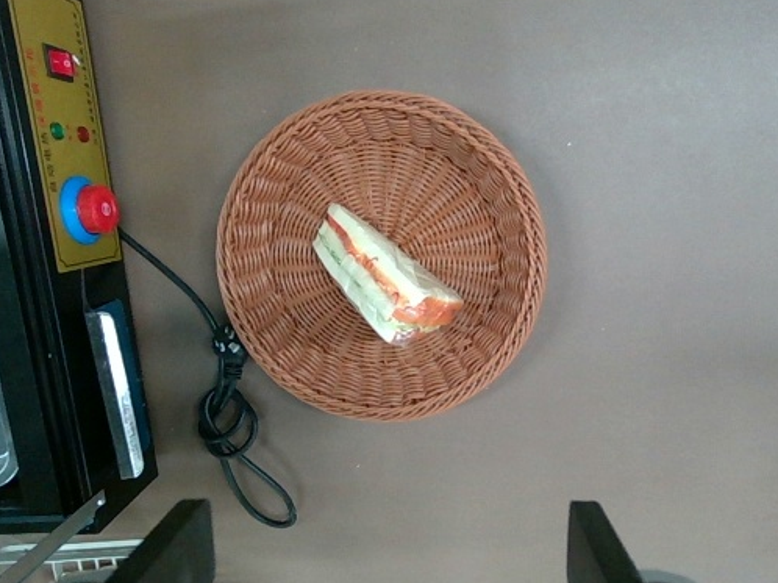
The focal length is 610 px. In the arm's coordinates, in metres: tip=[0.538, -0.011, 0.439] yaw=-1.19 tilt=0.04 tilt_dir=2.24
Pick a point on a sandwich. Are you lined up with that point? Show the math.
Sandwich: pixel (386, 274)
Where the gripper would land: (440, 306)
Error right in the image ≈ -0.042 m
Error up in the image ≈ 0.027 m
Image right, in the arm's axes = (cos(yaw), sin(yaw)) = (cos(-1.19), sin(-1.19)) = (0.372, -0.928)
Image up, in the arm's axes = (-sin(yaw), cos(yaw)) = (0.928, 0.372)
Move = error right * image right + error up * image up = -0.042 * (0.372, -0.928) + 0.027 * (0.928, 0.372) = (0.009, 0.049) m
New position = tip + move = (0.538, -0.011) + (0.009, 0.049) = (0.547, 0.038) m
Length of the move = sqrt(0.009^2 + 0.049^2) = 0.050 m
Lined up (within 0.02 m)? 0.050 >= 0.02, so no
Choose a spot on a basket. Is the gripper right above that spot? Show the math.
Basket: pixel (278, 169)
Where the gripper would land: (440, 306)
Error right in the image ≈ -0.145 m
Error up in the image ≈ 0.115 m
Image right, in the arm's axes = (cos(yaw), sin(yaw)) = (cos(-1.19), sin(-1.19)) = (0.372, -0.928)
Image up, in the arm's axes = (-sin(yaw), cos(yaw)) = (0.928, 0.372)
Move = error right * image right + error up * image up = -0.145 * (0.372, -0.928) + 0.115 * (0.928, 0.372) = (0.053, 0.177) m
New position = tip + move = (0.538, -0.011) + (0.053, 0.177) = (0.591, 0.166) m
Length of the move = sqrt(0.053^2 + 0.177^2) = 0.185 m
Lined up (within 0.02 m)? 0.185 >= 0.02, so no
